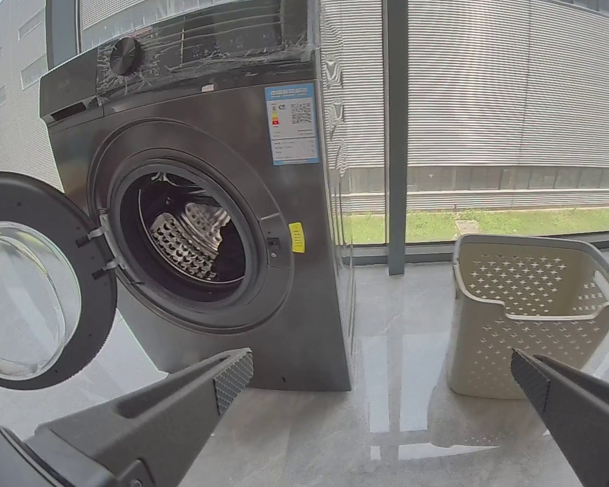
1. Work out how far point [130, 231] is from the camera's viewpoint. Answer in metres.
0.56 m
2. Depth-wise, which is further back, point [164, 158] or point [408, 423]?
point [408, 423]
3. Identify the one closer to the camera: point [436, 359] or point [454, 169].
point [436, 359]
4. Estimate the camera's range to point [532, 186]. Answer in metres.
0.87 m
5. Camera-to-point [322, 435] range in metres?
0.60 m
